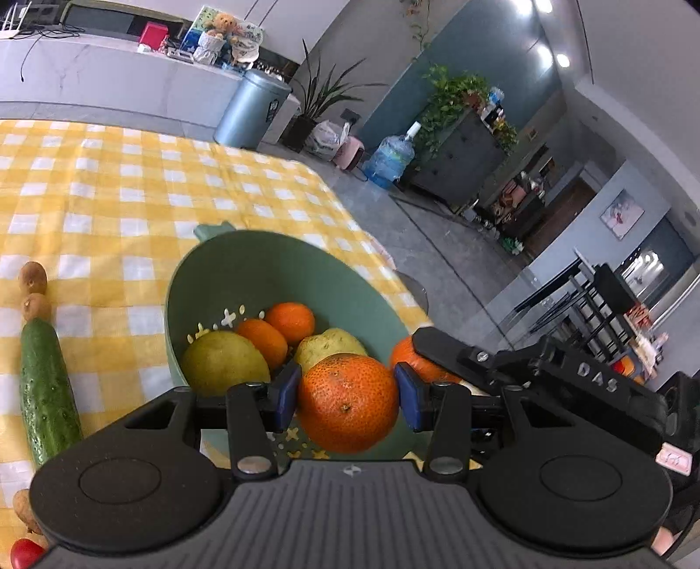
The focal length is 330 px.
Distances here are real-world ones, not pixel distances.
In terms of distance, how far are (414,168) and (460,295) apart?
131.6cm

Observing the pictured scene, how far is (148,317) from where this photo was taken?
0.224m

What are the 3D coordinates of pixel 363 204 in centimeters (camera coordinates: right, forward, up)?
(6.7, 197.9, 54.4)

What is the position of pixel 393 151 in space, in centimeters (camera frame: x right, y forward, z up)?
(31.2, 229.9, 105.9)

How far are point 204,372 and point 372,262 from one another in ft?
1.233

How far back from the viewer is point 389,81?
2.067 m

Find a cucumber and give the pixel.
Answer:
(48,390)

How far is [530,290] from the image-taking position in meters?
3.495

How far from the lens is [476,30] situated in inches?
73.84

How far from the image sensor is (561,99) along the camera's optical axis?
3094 mm

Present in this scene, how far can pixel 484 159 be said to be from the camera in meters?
2.988

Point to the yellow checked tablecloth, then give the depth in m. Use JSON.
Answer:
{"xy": [131, 184], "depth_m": 0.301}

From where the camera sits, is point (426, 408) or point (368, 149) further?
point (368, 149)

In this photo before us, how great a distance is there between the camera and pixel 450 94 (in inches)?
87.17

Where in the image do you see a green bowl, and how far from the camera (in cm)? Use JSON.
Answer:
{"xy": [245, 258], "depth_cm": 24.9}

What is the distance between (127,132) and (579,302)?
319.1 centimetres

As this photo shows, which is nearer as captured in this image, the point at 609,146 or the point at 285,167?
the point at 285,167

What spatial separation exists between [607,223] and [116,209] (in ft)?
15.184

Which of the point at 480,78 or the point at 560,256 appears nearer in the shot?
the point at 480,78

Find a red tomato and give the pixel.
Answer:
(24, 554)

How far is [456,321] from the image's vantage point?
1658 millimetres
